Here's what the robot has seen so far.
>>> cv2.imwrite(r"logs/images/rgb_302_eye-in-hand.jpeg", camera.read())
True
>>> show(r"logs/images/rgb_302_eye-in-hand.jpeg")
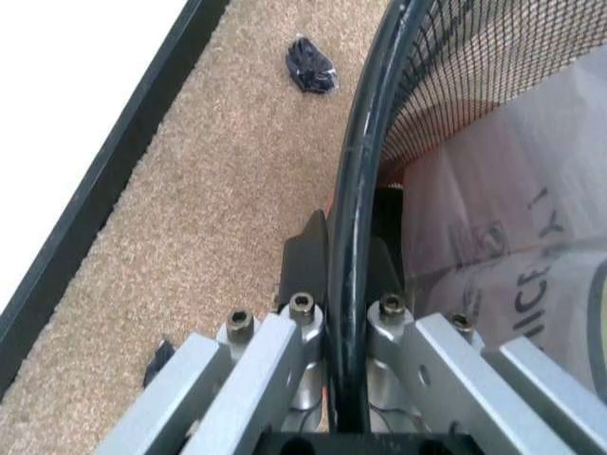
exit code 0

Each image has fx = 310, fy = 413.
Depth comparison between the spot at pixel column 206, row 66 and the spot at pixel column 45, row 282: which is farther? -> Between the spot at pixel column 45, row 282 and the spot at pixel column 206, row 66, the one that lies farther from the camera is the spot at pixel column 206, row 66.
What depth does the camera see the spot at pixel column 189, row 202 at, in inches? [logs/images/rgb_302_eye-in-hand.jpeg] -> Measured from the camera, the spot at pixel column 189, row 202 is 13.2 in away.
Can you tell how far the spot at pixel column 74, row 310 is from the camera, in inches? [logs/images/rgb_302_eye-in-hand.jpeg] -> The camera depth at the spot at pixel column 74, row 310 is 12.3 in.
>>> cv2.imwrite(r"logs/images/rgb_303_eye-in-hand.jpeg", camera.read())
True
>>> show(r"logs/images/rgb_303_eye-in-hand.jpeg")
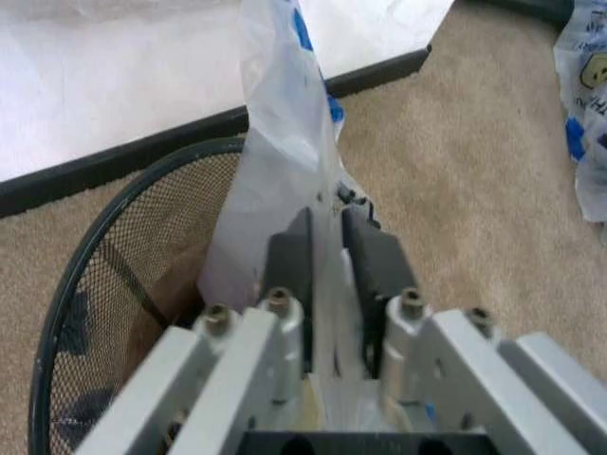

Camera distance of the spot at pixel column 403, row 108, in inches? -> In this image, the depth of the spot at pixel column 403, row 108 is roughly 26.2 in.
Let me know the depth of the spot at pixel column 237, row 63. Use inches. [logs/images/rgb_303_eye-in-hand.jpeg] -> The distance between the camera and the spot at pixel column 237, row 63 comes out to 16.5 in.
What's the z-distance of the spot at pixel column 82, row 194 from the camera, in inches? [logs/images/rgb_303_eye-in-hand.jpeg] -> Looking through the camera, the spot at pixel column 82, row 194 is about 17.1 in away.
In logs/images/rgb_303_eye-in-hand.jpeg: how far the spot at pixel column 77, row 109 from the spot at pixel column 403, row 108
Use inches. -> The distance separating the spot at pixel column 77, row 109 and the spot at pixel column 403, row 108 is roughly 22.8 in.
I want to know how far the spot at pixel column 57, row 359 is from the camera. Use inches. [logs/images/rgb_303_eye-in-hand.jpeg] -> The spot at pixel column 57, row 359 is at a depth of 6.8 in.
